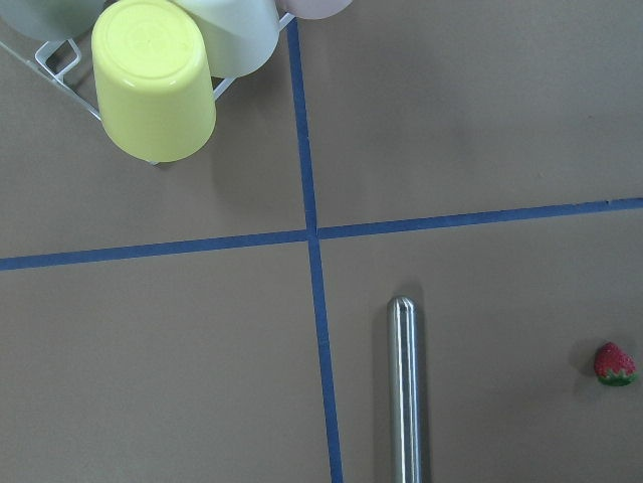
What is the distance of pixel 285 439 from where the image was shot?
1.296 feet

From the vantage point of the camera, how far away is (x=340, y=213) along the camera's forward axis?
403 millimetres

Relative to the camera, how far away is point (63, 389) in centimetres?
38.8

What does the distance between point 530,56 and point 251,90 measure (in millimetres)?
250

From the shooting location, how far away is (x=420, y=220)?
40.6 cm

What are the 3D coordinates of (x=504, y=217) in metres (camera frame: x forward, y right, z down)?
(0.410, 0.160, -0.023)

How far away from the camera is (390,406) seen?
1.299 feet

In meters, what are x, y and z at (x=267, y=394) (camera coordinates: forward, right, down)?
(0.395, -0.046, 0.127)

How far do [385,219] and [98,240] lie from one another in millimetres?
243

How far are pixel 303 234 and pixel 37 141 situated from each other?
0.238m

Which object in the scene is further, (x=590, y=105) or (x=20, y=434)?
(x=590, y=105)

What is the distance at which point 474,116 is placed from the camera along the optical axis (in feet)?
1.351

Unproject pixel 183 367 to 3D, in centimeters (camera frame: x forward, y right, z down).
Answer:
(39.3, -11.7, 10.4)

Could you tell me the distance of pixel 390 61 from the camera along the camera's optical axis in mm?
410

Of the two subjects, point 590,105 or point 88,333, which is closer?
point 88,333

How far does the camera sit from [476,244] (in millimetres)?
408

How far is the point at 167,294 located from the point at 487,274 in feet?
0.905

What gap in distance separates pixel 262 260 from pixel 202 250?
2.03 inches

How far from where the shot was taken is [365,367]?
0.400 meters

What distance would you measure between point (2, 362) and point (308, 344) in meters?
0.255
